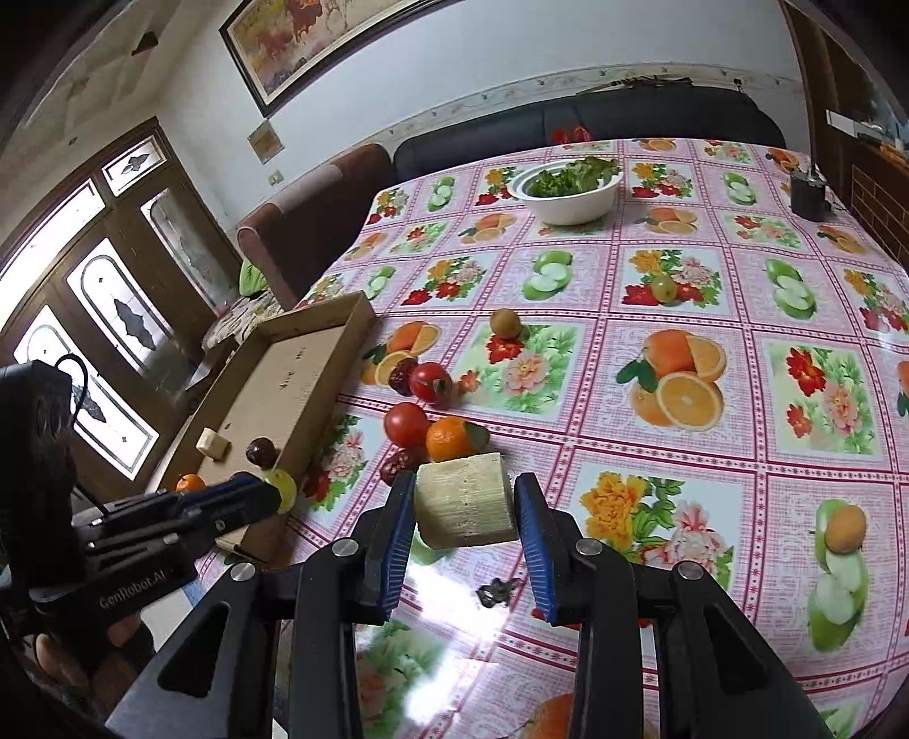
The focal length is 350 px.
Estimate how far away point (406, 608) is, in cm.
16.6
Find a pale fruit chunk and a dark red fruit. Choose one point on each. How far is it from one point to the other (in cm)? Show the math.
Pale fruit chunk: pixel (462, 498), depth ~ 11.2 cm
Dark red fruit: pixel (399, 381), depth ~ 28.3 cm
Gap across the image ~ 6.8 cm
Depth gap = 28.3 - 11.2 = 17.1 cm
Straight-line distance = sqrt(gap across the image**2 + depth gap**2) = sqrt(6.8**2 + 17.1**2) = 18.4 cm
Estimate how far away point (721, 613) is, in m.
0.046
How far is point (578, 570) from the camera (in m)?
0.071
